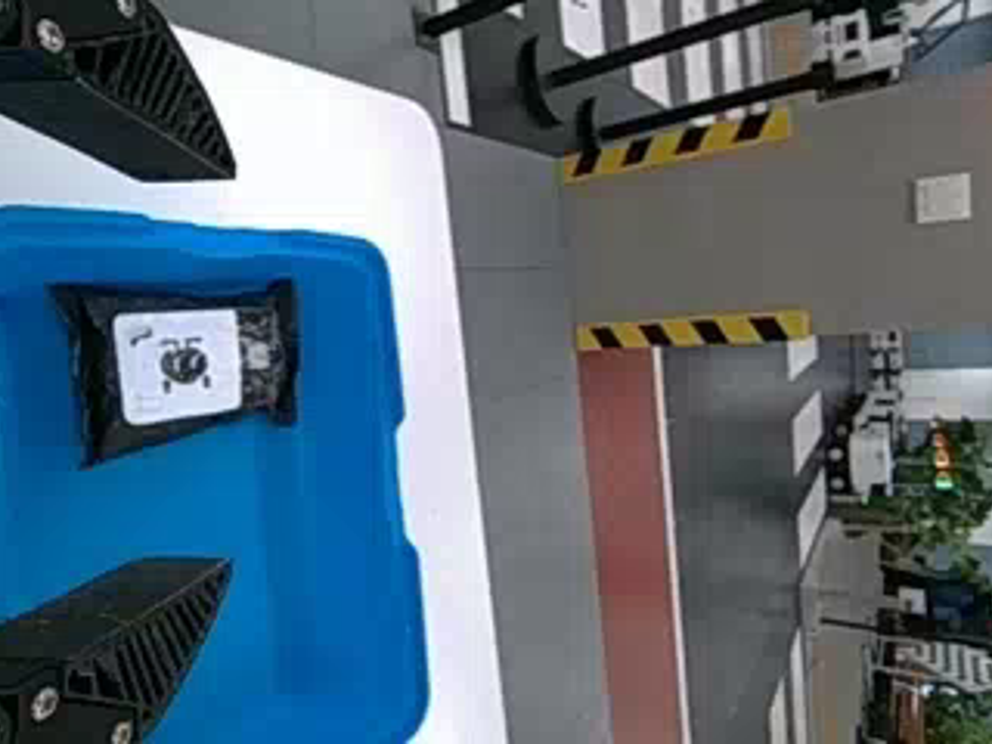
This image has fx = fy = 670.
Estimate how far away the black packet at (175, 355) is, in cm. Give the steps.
Real size ≈ 11.7 cm
Edge pixels: (77, 375), (296, 332)
Size in pixels = √((296 − 77)² + (375 − 332)²) = 223 px
Depth = focal length × real size / size in pixels = 670 × 11.7 / 223 = 35.2 cm
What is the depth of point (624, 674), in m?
2.888
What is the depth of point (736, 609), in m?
4.380
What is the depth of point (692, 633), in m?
3.621
